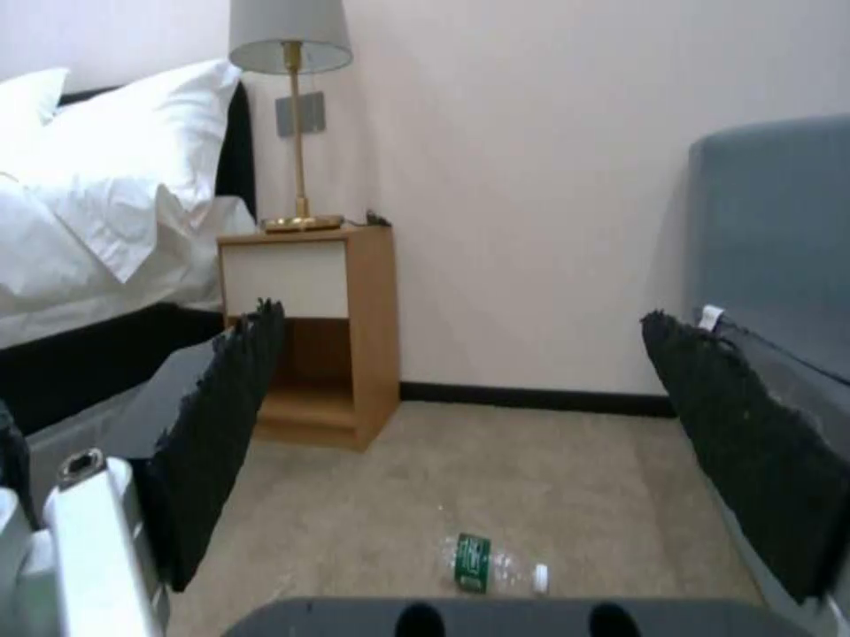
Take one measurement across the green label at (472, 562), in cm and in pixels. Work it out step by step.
True size ≈ 5.3 cm
Edges: (455, 561), (487, 564)
Size in pixels = √((487 − 455)² + (564 − 561)²) = 32 px
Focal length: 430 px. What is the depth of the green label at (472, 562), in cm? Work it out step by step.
Depth = focal length × true size / size in pixels = 430 × 5.3 / 32 = 71.2 cm
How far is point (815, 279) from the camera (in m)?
0.90
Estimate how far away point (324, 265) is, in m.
1.07
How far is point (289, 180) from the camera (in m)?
1.44
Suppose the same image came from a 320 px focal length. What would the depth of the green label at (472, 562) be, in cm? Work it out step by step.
Depth = focal length × true size / size in pixels = 320 × 5.3 / 32 = 53.0 cm
